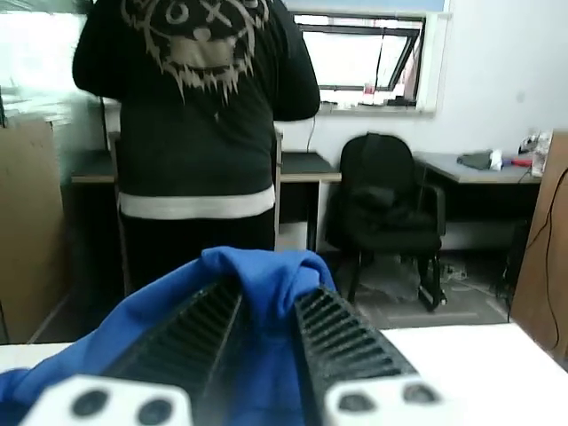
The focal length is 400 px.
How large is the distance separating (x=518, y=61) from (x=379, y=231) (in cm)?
120.8

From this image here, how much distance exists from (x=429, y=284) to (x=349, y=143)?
2.711 ft

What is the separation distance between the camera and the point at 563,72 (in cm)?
217.3

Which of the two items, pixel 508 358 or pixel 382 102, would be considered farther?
pixel 382 102

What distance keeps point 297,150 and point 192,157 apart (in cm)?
136.7

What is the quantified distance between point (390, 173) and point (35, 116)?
1.58 metres

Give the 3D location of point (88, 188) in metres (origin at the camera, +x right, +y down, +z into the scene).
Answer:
(-0.816, -0.078, 1.732)

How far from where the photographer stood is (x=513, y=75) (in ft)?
7.14

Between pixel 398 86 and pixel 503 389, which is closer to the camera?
pixel 503 389

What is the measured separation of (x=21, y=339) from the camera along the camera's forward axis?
47.21 inches

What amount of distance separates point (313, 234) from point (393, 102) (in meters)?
0.85

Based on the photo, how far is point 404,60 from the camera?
2.13 metres

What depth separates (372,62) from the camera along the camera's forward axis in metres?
2.11

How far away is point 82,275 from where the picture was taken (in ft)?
5.29

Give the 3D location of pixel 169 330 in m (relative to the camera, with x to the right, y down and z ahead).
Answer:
(-0.026, 0.030, 0.097)

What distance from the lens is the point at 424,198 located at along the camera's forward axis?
2.02m

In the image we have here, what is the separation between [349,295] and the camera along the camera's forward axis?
6.322 feet

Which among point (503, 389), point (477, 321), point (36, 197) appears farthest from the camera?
point (477, 321)

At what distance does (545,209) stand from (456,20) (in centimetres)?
107.4

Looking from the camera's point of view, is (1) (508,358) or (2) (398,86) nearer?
(1) (508,358)

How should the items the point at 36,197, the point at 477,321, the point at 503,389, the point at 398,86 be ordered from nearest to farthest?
1. the point at 503,389
2. the point at 36,197
3. the point at 477,321
4. the point at 398,86

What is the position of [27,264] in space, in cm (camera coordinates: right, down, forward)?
(-78.7, 18.2, 126.5)

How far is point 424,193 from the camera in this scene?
201.0cm
